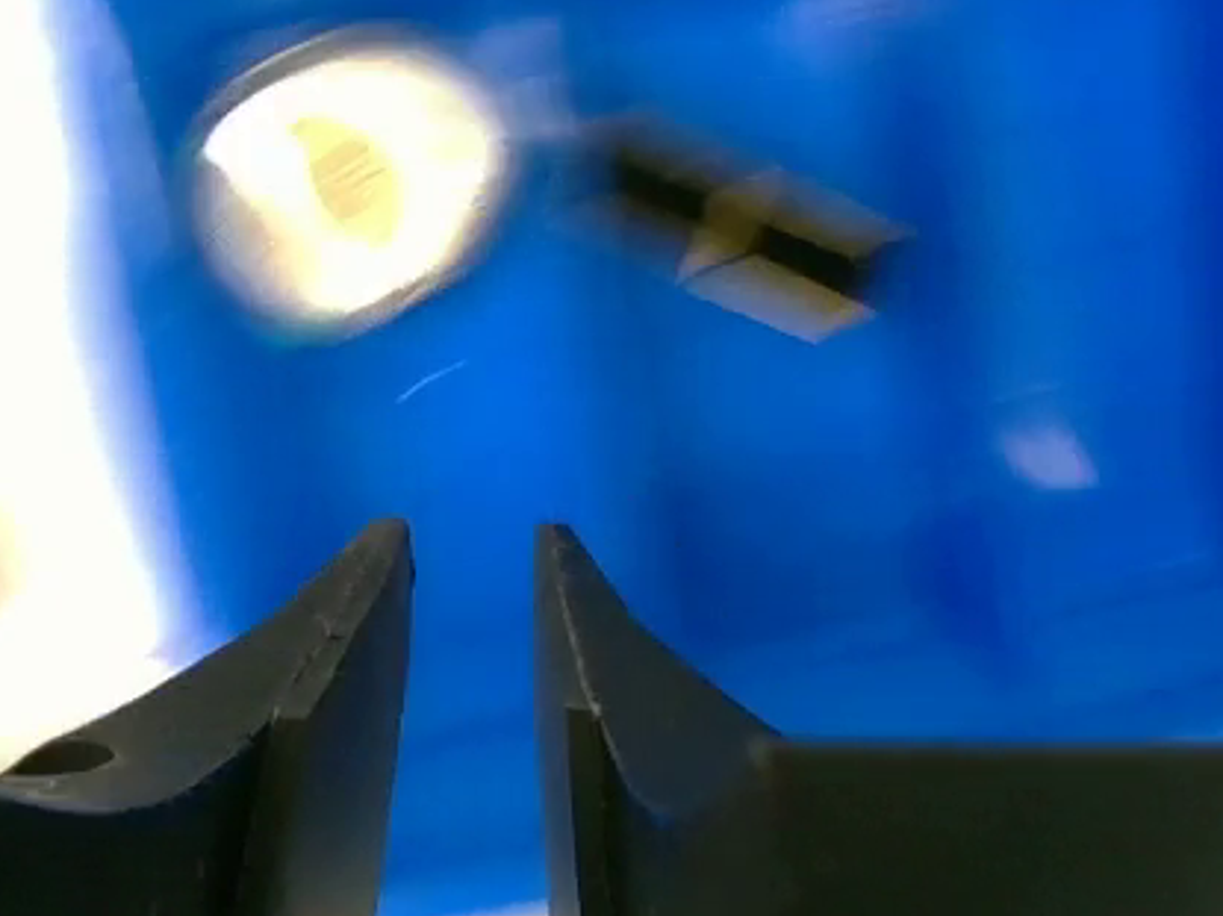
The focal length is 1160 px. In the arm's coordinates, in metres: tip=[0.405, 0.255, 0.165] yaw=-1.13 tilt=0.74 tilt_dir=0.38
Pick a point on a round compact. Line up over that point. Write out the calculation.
Round compact: at (346, 189)
Spot straight below the gripper: (464, 397)
Error right in the picture ≈ -0.026 m
Error up in the picture ≈ 0.050 m
Picture right, in the arm's axes = (cos(yaw), sin(yaw)) = (cos(-1.13), sin(-1.13)) = (0.427, -0.904)
Picture up, in the arm's axes = (-sin(yaw), cos(yaw)) = (0.904, 0.427)
Move = error right × picture right + error up × picture up = -0.026 × (0.427, -0.904) + 0.050 × (0.904, 0.427) = (0.034, 0.045) m
Target = tip + move = (0.405, 0.255) + (0.034, 0.045) = (0.439, 0.300) m
Distance to move = √(0.034² + 0.045²) = 0.056 m
Lined up before the move (within 0.02 m)? 0.056 ≥ 0.02, so no
